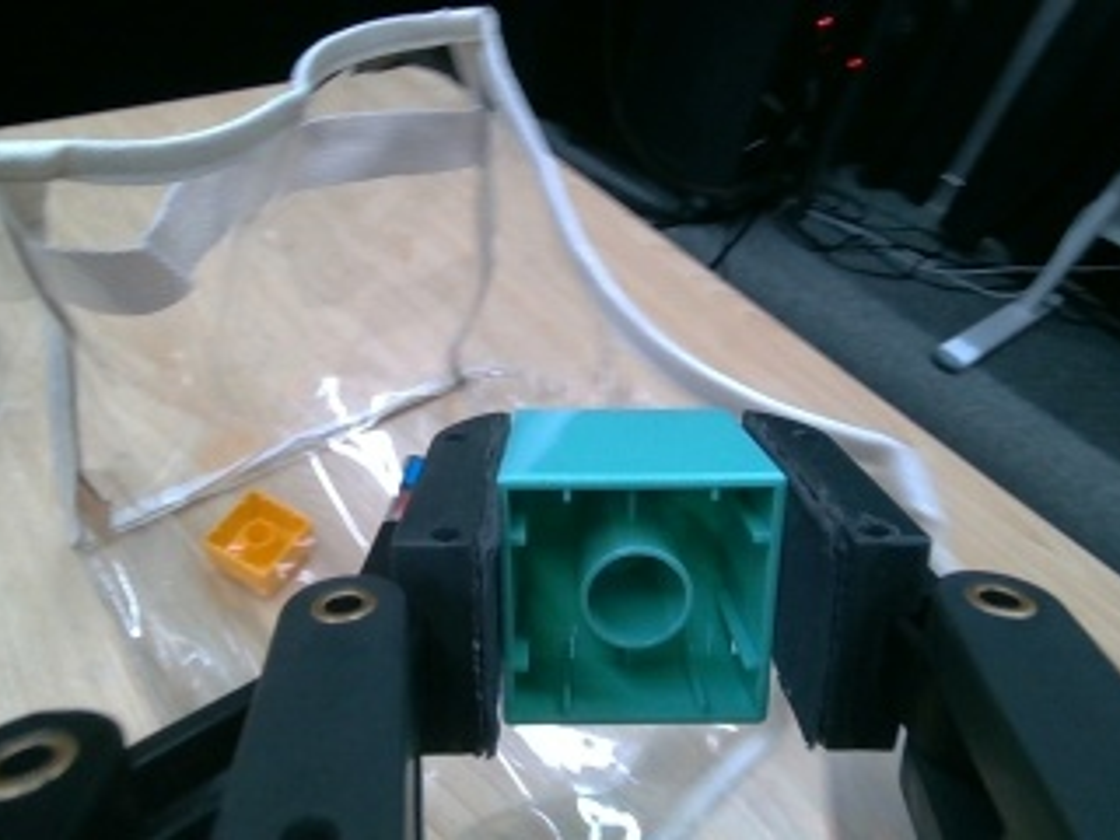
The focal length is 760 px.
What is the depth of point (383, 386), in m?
0.413
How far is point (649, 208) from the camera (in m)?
1.769
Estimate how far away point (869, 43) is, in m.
1.522
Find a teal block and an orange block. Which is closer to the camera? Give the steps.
Teal block: at (624, 603), depth ≈ 9.0 cm
Orange block: at (257, 544), depth ≈ 31.7 cm
Comparison: 9.0 < 31.7
Closer: teal block
